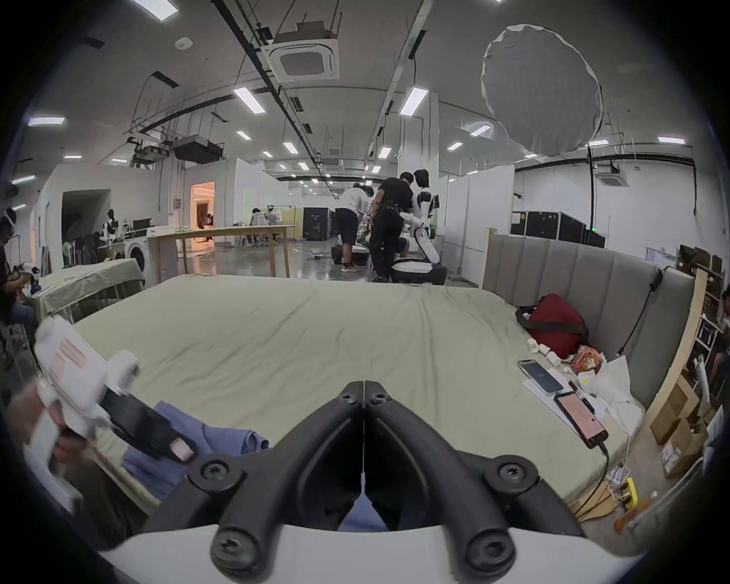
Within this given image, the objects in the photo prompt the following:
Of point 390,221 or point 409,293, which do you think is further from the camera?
point 390,221

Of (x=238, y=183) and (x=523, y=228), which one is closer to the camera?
(x=523, y=228)

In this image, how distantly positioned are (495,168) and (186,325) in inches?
134.77

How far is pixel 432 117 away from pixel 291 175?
5409 millimetres

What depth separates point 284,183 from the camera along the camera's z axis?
7130mm

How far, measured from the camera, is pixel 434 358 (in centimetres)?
49.5

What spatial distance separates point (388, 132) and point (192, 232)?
21.786 feet

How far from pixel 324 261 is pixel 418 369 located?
410.1 cm

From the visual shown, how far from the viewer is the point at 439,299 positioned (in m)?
0.946

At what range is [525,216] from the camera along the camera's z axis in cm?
345.3

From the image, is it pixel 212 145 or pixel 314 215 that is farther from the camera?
pixel 314 215

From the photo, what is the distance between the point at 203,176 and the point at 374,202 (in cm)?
685.6

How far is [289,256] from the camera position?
5052 millimetres

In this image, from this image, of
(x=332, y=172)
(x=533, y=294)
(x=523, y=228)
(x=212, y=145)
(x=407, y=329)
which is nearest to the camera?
(x=407, y=329)

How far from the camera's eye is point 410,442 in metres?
0.062

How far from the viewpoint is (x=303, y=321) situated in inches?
25.66

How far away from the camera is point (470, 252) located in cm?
307.4

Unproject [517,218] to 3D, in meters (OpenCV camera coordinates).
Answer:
(3.257, -1.585, 3.708)

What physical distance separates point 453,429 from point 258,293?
0.886 m

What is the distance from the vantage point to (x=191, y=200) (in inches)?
213.90

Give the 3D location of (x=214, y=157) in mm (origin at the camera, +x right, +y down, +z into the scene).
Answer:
(-4942, -4400, 5038)

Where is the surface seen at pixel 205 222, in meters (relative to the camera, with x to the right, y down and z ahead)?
(-5.682, -2.484, 6.059)

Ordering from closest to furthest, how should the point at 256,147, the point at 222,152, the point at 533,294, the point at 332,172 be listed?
the point at 533,294
the point at 222,152
the point at 256,147
the point at 332,172
